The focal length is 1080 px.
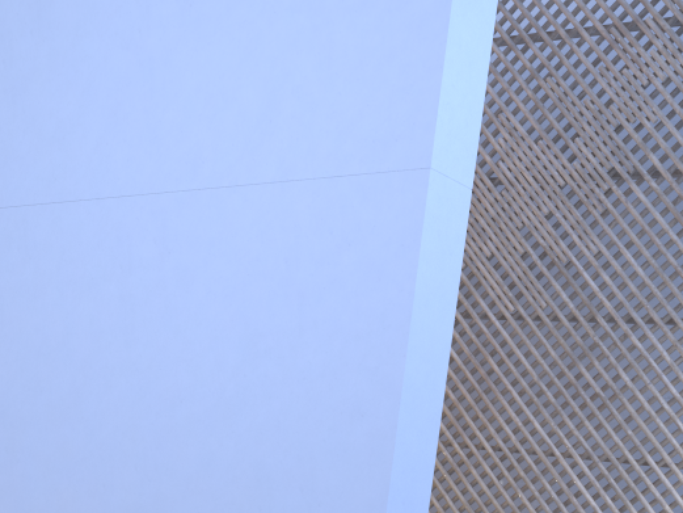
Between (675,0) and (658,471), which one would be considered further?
(675,0)

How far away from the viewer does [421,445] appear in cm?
275

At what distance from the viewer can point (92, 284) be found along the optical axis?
344 centimetres

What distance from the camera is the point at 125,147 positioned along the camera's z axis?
3.45 m

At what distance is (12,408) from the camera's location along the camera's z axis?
11.8ft

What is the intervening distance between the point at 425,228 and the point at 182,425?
2.92ft

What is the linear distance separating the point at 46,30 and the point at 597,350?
495 centimetres

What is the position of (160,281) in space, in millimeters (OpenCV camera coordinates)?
(-517, 70, 3262)

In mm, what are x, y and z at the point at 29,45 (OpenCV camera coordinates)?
(-979, -614, 3805)

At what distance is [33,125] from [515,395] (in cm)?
377

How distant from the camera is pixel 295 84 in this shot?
10.1 feet

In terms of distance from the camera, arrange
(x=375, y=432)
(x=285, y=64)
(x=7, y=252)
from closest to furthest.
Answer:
(x=375, y=432), (x=285, y=64), (x=7, y=252)

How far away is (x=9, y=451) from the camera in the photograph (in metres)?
3.56

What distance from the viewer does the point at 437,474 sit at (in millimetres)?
8257

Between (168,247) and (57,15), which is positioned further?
(57,15)

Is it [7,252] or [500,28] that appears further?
[500,28]

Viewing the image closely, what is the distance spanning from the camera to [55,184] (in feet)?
11.9

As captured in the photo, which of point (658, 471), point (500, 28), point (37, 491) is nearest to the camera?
point (37, 491)

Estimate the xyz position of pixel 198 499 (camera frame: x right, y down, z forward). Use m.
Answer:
(-0.40, 0.65, 3.01)

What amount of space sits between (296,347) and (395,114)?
58 cm

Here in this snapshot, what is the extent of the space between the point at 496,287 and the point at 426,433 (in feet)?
13.8

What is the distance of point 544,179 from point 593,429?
153cm

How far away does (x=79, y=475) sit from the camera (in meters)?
3.34
